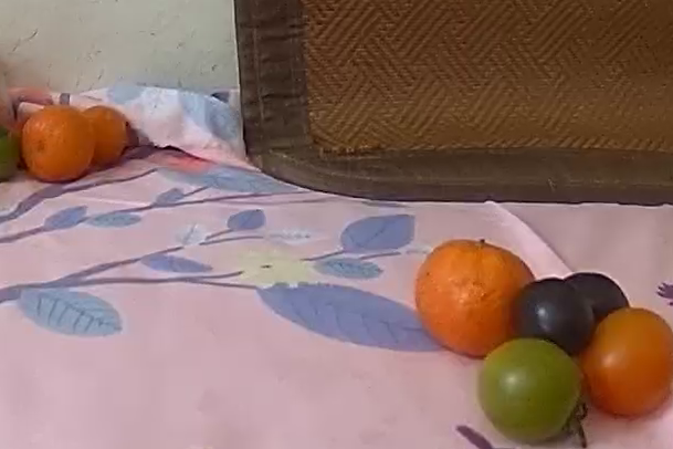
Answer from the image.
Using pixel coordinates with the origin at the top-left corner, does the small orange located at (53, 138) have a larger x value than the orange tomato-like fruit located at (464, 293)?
no
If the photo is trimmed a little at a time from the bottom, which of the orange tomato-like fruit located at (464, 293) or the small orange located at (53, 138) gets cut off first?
the orange tomato-like fruit
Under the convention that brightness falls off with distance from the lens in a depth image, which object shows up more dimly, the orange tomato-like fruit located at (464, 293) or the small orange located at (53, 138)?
the small orange
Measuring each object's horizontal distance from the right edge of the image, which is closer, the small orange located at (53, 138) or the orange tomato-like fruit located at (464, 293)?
the orange tomato-like fruit
